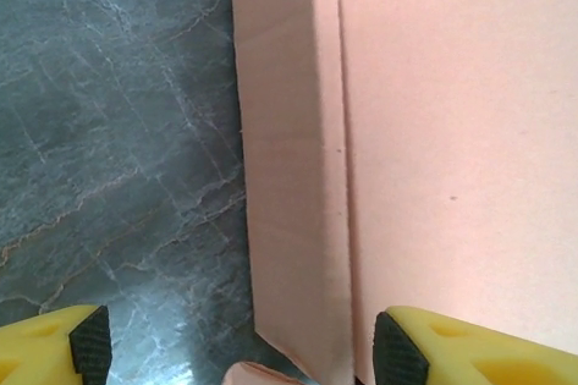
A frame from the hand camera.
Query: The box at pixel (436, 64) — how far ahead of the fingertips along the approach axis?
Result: ~3.4 centimeters.
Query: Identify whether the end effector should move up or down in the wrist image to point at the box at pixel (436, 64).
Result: Up.
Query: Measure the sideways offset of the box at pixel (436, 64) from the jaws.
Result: Right by 4.2 centimeters.
